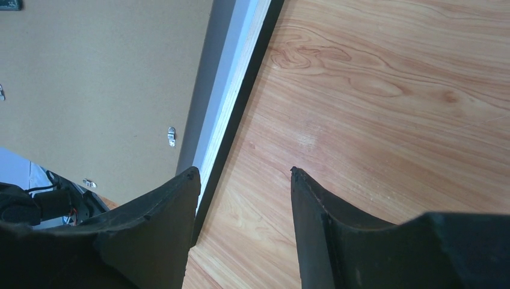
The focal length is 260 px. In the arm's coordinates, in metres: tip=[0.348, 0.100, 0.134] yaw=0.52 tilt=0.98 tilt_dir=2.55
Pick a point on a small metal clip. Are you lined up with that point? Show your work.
Small metal clip: pixel (171, 129)
Where the gripper would land, going straight down: (316, 158)
Gap right in the image: about -0.156 m
Gap up in the image: about 0.029 m
Image right, in the arm's axes = (cos(yaw), sin(yaw)) = (cos(0.52), sin(0.52)) = (0.868, 0.497)
Image up, in the arm's axes = (-sin(yaw), cos(yaw)) = (-0.497, 0.868)
Move = gap right * image right + gap up * image up = -0.156 * (0.868, 0.497) + 0.029 * (-0.497, 0.868) = (-0.150, -0.052) m
Goal = tip + move = (0.348, 0.100) + (-0.150, -0.052) = (0.198, 0.048) m
Length of the move = sqrt((-0.150)^2 + (-0.052)^2) = 0.159 m
Lined up (within 0.02 m)? 0.159 >= 0.02, so no
